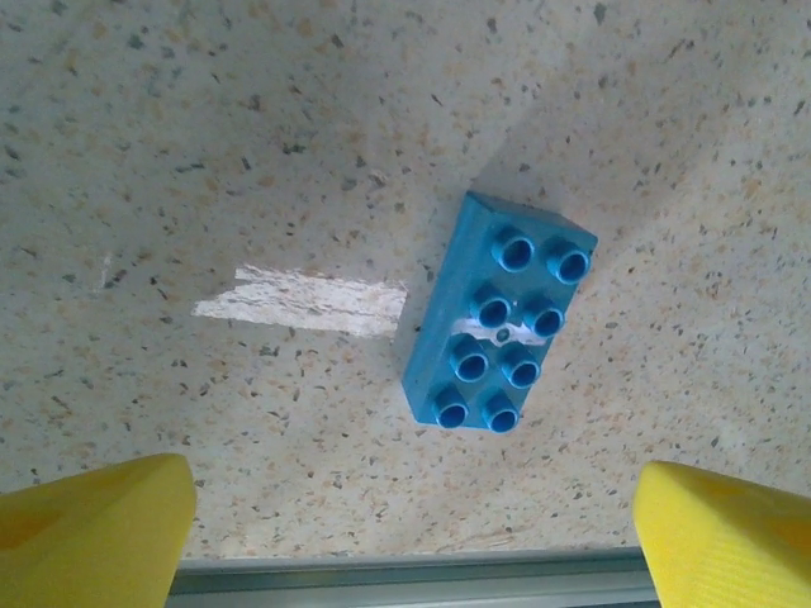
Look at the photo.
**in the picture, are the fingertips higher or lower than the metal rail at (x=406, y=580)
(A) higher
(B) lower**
A

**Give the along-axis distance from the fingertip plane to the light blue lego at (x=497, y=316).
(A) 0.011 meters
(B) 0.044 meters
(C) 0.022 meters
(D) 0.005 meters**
B

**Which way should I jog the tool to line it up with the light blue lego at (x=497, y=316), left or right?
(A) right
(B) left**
A

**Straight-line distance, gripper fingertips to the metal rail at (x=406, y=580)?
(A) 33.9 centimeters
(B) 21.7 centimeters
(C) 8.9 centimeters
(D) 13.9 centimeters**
D

